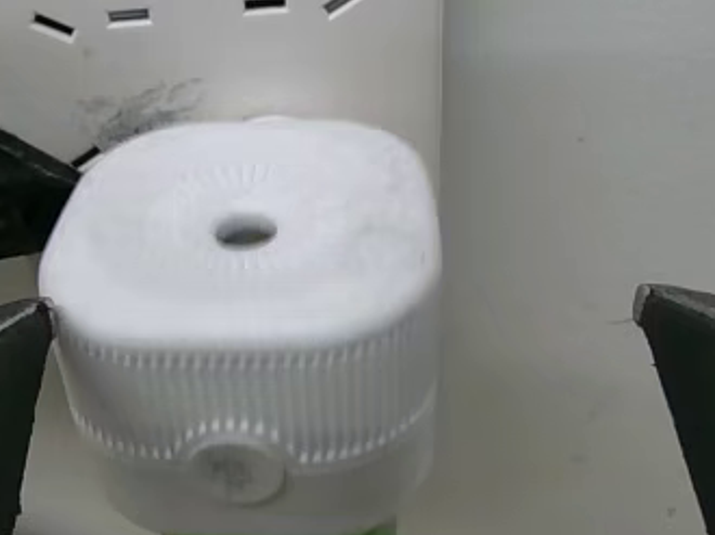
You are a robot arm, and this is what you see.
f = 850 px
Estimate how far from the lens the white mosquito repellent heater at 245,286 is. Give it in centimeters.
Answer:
10.7 centimeters
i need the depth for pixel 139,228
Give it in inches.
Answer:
4.7 inches
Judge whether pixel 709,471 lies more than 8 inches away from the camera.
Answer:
no
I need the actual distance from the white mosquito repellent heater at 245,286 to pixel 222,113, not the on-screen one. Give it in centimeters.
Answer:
5.7 centimeters
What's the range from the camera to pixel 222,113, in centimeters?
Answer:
15.4 centimeters
